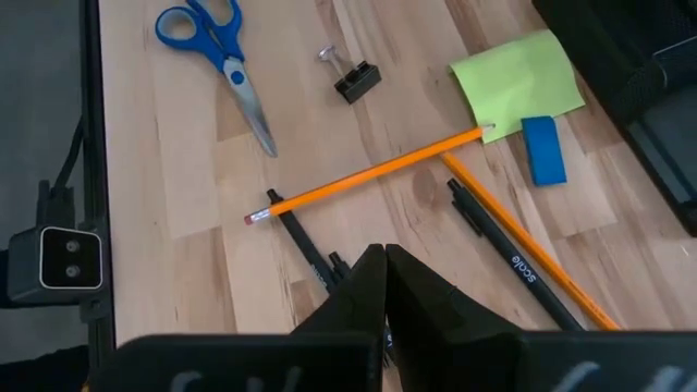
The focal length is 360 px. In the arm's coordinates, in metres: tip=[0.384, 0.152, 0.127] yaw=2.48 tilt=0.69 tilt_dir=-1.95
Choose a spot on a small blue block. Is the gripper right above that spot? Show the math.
Small blue block: pixel (546, 158)
Spot straight below the gripper: (417, 283)
Gap right in the picture ≈ 0.090 m
Gap up in the picture ≈ 0.080 m
Picture right, in the arm's axes = (cos(yaw), sin(yaw)) = (cos(2.48), sin(2.48)) = (-0.789, 0.614)
Picture up, in the arm's axes = (-sin(yaw), cos(yaw)) = (-0.614, -0.789)
Move = gap right * picture right + gap up * picture up = 0.090 * (-0.789, 0.614) + 0.080 * (-0.614, -0.789) = (-0.120, -0.008) m
Goal = tip + move = (0.384, 0.152) + (-0.120, -0.008) = (0.264, 0.144) m
Length of the move = sqrt((-0.120)^2 + (-0.008)^2) = 0.120 m
Lined up (within 0.02 m)? 0.120 >= 0.02, so no
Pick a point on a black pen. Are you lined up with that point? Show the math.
Black pen: pixel (468, 206)
Spot straight below the gripper: (417, 283)
Gap right in the picture ≈ 0.037 m
Gap up in the picture ≈ 0.049 m
Picture right, in the arm's axes = (cos(yaw), sin(yaw)) = (cos(2.48), sin(2.48)) = (-0.789, 0.614)
Picture up, in the arm's axes = (-sin(yaw), cos(yaw)) = (-0.614, -0.789)
Move = gap right * picture right + gap up * picture up = 0.037 * (-0.789, 0.614) + 0.049 * (-0.614, -0.789) = (-0.059, -0.016) m
Goal = tip + move = (0.384, 0.152) + (-0.059, -0.016) = (0.325, 0.136) m
Length of the move = sqrt((-0.059)^2 + (-0.016)^2) = 0.061 m
Lined up (within 0.02 m)? 0.061 >= 0.02, so no
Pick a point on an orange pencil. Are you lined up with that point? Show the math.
Orange pencil: pixel (455, 141)
Spot straight below the gripper: (417, 283)
Gap right in the picture ≈ 0.032 m
Gap up in the picture ≈ 0.096 m
Picture right, in the arm's axes = (cos(yaw), sin(yaw)) = (cos(2.48), sin(2.48)) = (-0.789, 0.614)
Picture up, in the arm's axes = (-sin(yaw), cos(yaw)) = (-0.614, -0.789)
Move = gap right * picture right + gap up * picture up = 0.032 * (-0.789, 0.614) + 0.096 * (-0.614, -0.789) = (-0.084, -0.056) m
Goal = tip + move = (0.384, 0.152) + (-0.084, -0.056) = (0.300, 0.096) m
Length of the move = sqrt((-0.084)^2 + (-0.056)^2) = 0.101 m
Lined up (within 0.02 m)? 0.101 >= 0.02, so no
